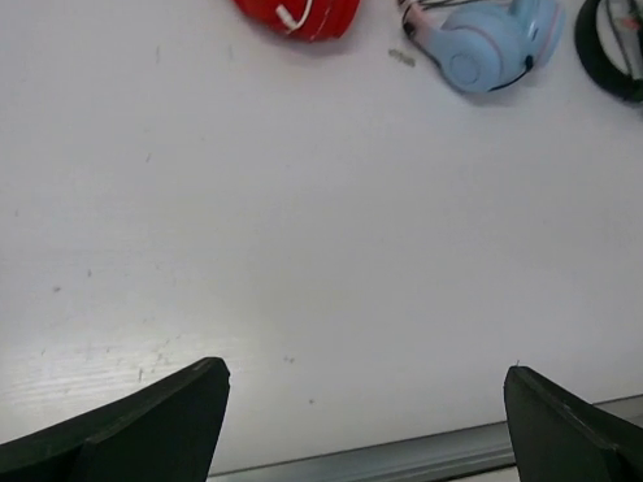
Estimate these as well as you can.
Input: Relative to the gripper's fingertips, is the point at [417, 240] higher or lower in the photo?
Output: higher
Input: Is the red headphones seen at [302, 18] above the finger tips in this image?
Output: yes
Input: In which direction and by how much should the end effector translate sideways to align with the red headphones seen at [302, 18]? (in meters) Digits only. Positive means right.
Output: -0.070
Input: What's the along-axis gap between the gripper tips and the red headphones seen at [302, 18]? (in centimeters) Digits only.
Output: 40.1
